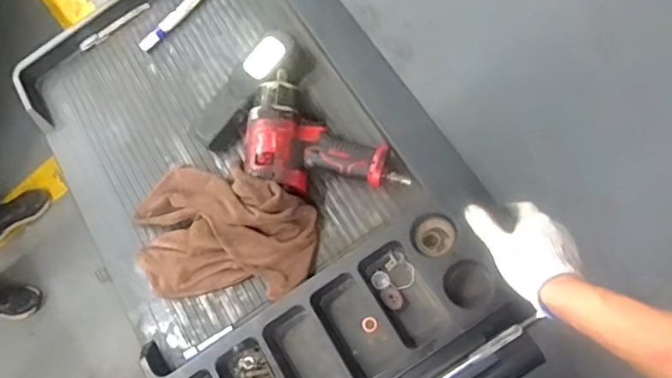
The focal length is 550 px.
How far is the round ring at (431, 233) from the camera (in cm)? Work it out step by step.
Edge pixels: (412, 235), (456, 235)
Actual span ≈ 5.4 cm
Span in the image = 456 - 412 = 44 px
Depth = focal length · actual span / span in the image = 550 · 5.4 / 44 = 67.5 cm
